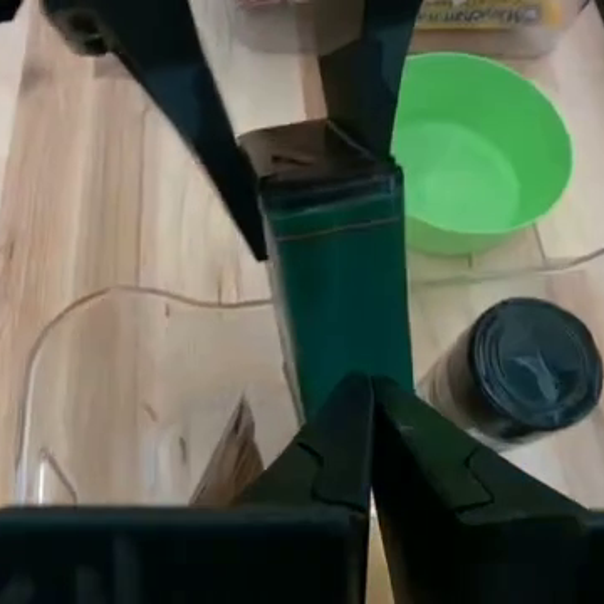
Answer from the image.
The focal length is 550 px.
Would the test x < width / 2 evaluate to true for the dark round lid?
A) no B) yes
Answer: A
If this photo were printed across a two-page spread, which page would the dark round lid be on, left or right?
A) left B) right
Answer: B
